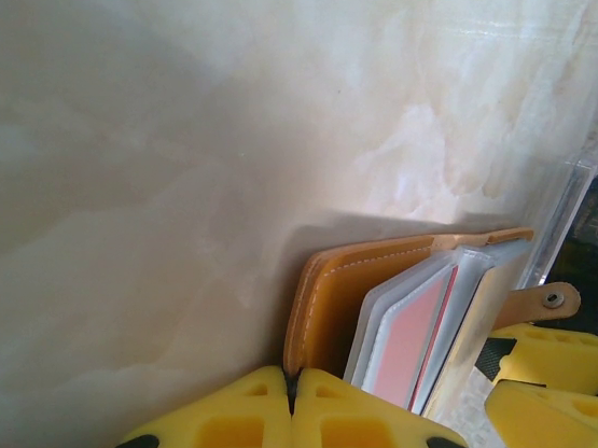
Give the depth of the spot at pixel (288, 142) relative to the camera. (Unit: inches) around 2.9 in
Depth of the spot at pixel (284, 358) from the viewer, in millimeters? around 90 mm
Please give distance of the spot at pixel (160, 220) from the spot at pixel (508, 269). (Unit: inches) around 5.5 in
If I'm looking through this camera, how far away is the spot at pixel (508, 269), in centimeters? around 15.9 cm
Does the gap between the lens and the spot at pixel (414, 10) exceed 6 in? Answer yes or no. no
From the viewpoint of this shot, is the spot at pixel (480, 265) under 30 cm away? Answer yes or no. yes
